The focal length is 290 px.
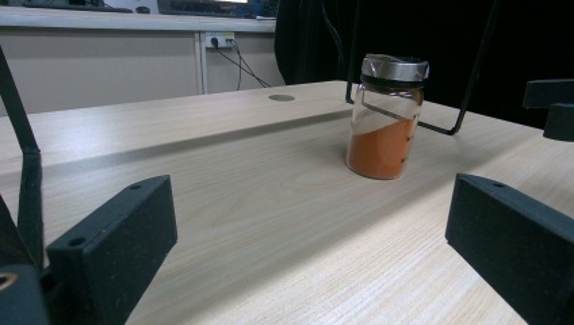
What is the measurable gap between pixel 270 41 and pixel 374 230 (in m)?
1.96

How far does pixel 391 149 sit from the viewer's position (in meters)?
0.27

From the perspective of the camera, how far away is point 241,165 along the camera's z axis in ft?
0.97

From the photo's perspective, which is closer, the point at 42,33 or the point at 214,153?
the point at 214,153

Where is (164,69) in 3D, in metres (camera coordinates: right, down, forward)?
(-0.674, -0.517, 1.622)

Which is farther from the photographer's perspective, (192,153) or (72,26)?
(72,26)

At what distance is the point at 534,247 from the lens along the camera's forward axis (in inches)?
2.65

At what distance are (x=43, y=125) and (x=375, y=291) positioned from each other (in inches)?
16.70

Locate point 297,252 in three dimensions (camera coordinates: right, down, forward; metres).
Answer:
(0.007, 0.056, 0.186)

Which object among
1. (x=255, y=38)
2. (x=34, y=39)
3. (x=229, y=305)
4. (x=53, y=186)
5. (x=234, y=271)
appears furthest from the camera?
(x=255, y=38)

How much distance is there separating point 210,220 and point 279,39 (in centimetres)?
154.7

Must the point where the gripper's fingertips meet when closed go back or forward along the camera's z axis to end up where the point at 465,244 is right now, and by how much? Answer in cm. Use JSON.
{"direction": "back", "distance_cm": 2.5}

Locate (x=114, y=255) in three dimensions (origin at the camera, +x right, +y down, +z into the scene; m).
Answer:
(-0.038, 0.021, 0.065)

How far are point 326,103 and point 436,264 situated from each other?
1.373 feet

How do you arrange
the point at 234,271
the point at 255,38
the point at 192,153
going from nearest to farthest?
1. the point at 234,271
2. the point at 192,153
3. the point at 255,38

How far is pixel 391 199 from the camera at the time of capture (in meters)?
0.25

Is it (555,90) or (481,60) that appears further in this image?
(481,60)

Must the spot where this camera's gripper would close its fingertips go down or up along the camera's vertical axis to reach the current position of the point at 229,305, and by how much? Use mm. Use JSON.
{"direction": "down", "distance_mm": 64}

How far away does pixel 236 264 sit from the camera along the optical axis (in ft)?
0.57

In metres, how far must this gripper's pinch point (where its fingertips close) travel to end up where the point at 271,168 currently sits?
0.18

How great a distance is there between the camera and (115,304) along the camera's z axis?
66 millimetres

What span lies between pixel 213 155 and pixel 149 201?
23.7 cm

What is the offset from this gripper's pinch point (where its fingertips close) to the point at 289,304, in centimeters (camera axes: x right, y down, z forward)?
(-0.8, 6.5, 3.7)

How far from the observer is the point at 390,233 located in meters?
0.21

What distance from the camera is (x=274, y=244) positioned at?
19.2 centimetres

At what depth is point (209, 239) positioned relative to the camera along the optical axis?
192 millimetres

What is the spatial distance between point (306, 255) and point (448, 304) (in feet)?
0.27
